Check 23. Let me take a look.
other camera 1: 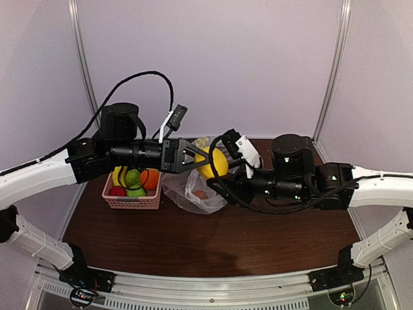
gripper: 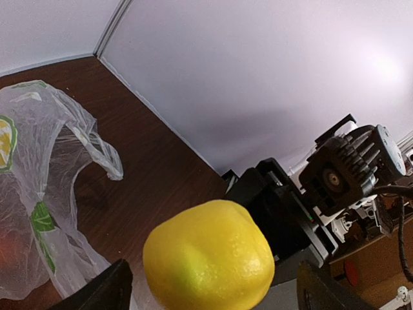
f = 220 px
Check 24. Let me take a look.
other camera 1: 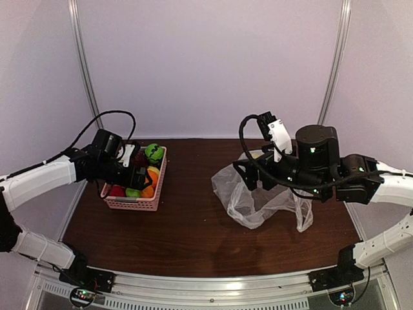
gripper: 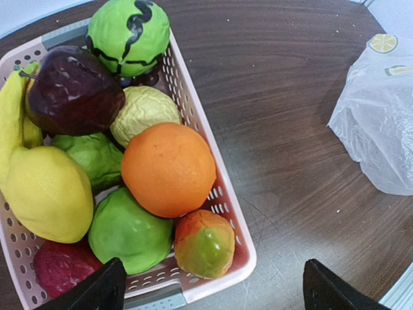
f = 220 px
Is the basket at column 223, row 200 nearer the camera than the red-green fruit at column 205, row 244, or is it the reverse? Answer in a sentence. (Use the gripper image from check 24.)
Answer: The red-green fruit is closest.
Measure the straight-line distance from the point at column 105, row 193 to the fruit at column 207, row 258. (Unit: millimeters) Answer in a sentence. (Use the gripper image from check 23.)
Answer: I get 424 millimetres.
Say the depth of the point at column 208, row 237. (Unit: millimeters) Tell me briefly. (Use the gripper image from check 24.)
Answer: About 118 millimetres from the camera.
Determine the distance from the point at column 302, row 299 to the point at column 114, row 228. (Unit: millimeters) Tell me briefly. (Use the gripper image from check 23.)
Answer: 403 millimetres or so.
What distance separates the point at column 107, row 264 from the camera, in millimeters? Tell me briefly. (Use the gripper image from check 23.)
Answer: Estimated at 332 millimetres.
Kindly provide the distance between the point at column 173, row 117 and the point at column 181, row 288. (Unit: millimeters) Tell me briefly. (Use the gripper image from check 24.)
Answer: About 148 millimetres.
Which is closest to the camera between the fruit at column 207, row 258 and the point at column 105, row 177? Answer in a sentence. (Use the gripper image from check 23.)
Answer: The fruit at column 207, row 258 sits closer.
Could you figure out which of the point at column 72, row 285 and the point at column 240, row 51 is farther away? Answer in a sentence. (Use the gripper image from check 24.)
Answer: My answer is the point at column 240, row 51.
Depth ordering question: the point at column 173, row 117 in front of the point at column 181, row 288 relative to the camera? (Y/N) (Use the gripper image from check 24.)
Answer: N
